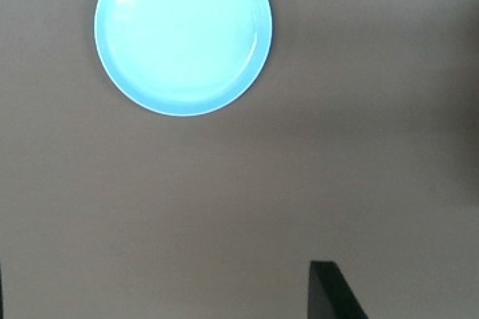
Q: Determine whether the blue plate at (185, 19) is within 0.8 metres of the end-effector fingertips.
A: yes
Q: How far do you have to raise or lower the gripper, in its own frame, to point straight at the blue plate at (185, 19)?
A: 0.106 metres up
